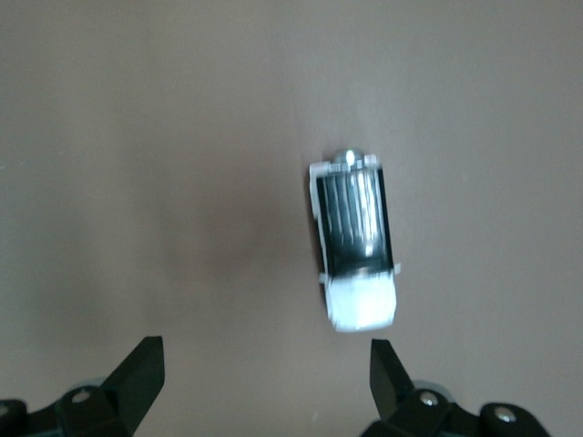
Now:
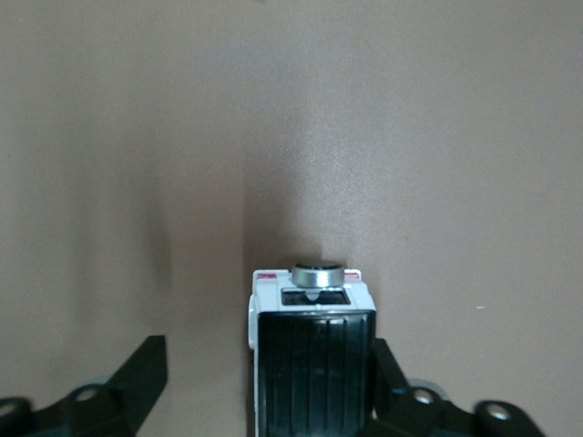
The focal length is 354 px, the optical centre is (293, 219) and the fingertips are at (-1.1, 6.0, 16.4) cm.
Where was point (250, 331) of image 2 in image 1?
[313, 203]
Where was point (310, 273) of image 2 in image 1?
[343, 158]
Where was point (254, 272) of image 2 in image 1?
[310, 166]
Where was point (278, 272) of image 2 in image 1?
[324, 162]
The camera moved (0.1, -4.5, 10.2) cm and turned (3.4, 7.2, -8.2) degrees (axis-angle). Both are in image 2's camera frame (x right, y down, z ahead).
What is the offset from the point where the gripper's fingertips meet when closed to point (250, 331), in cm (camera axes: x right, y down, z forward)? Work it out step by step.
Same point in image 1: (313, 203)
Lens distortion: small
With the camera's turn undone = (313, 203) rotated by (-3.4, -7.2, 8.2) degrees = (269, 224)
Parallax in y = 224 - 331 = -107 px
Pixels from centre = 224 - 219 = 5 px
Depth = (focal length * move down - pixels from centre * move ahead) / parallax = (354 * (-4.5) - 5 * 10.2) / (-107) = (-1593 - 51) / (-107) = -1644 / (-107) = 15.4 cm
Right of the camera = (x - centre x) * depth / focal length = (250 - 293) * 15.4 / 354 = -1.9 cm
Down from the camera = (y - centre y) * depth / focal length = (331 - 219) * 15.4 / 354 = 4.9 cm
From the fingertips = (right, down, depth) - fingertips = (-1.9, 4.9, 15.4) - (-1.1, 6.0, 16.4) = (-0.8, -1.1, -1.0) cm
Between the fingers? maybe
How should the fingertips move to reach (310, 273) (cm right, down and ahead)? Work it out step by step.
Same point in image 1: (343, 158)
Lens distortion: small
With the camera's turn undone = (343, 158) rotated by (-3.4, -7.2, 8.2) degrees = (305, 184)
Parallax in y = 184 - 273 = -89 px
Pixels from centre = 184 - 219 = -35 px
Depth = (focal length * move down - pixels from centre * move ahead) / parallax = (354 * (-4.5) - (-35) * 10.2) / (-89) = (-1593 - (-357)) / (-89) = -1236 / (-89) = 13.9 cm
Right of the camera = (x - centre x) * depth / focal length = (310 - 293) * 13.9 / 354 = 0.7 cm
Down from the camera = (y - centre y) * depth / focal length = (273 - 219) * 13.9 / 354 = 2.1 cm
From the fingertips = (right, down, depth) - fingertips = (0.7, 2.1, 13.9) - (-1.1, 6.0, 16.4) = (1.8, -3.9, -2.5) cm
Between the fingers? no
